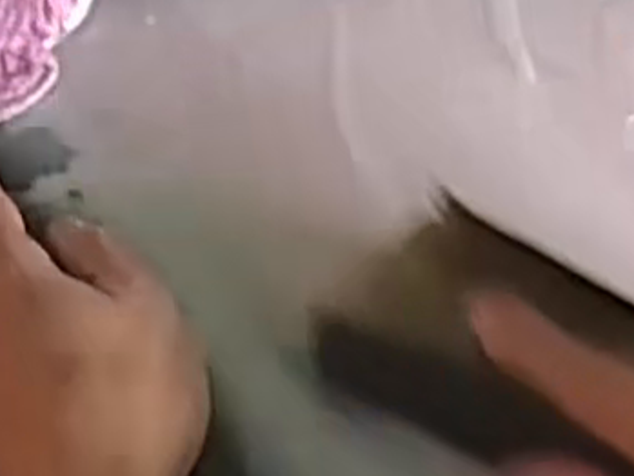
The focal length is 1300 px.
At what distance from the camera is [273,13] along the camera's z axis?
0.532 metres

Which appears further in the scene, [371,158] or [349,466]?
[371,158]

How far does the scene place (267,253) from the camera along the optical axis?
1.410 ft

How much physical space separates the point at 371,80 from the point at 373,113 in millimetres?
19

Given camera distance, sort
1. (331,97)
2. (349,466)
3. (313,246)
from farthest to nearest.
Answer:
1. (331,97)
2. (313,246)
3. (349,466)

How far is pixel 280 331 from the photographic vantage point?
406mm

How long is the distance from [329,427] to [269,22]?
203 mm

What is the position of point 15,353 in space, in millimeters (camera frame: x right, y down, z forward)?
(-85, 32, 359)

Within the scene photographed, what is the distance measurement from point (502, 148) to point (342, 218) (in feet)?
0.239

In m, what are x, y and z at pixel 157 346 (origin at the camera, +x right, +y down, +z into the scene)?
(-0.045, 0.030, 0.363)

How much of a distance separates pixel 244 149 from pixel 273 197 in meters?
0.028

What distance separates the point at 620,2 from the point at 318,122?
0.464 feet

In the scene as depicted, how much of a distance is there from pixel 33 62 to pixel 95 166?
0.053 meters

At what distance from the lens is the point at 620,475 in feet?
1.142

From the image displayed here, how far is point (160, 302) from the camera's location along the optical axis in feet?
1.239

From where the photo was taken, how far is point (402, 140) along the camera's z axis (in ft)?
1.573

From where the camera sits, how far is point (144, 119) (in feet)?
1.574

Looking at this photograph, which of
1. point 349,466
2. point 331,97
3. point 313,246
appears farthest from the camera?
point 331,97

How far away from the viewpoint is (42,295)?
0.364 meters

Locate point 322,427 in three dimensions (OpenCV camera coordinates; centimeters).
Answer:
(0.2, 5.6, 38.2)

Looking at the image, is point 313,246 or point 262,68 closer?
point 313,246

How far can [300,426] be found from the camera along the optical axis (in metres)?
0.381

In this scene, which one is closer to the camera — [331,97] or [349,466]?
[349,466]
